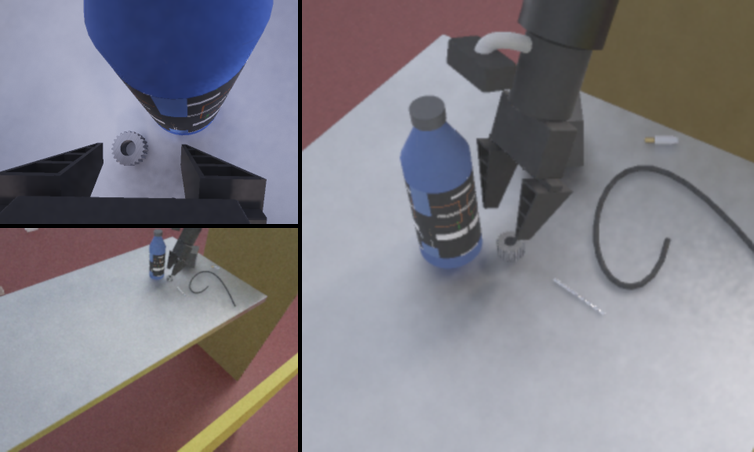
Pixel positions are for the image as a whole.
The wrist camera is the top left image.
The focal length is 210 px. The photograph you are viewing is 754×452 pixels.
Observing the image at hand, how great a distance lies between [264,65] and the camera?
0.175m

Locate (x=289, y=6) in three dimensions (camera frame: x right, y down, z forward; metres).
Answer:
(0.134, -0.100, 0.183)

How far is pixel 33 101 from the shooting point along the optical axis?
8.26 inches

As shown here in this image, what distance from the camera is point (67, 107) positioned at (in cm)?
20.1

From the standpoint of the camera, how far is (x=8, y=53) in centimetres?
23.0

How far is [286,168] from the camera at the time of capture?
15.5 centimetres

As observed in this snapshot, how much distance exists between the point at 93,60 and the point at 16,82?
0.084 meters

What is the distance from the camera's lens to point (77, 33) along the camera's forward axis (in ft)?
0.722

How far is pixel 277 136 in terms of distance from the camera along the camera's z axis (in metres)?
0.161

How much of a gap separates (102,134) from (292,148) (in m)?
0.156

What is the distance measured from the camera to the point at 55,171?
104 mm

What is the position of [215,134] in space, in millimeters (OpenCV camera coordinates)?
(56, 18, 170)
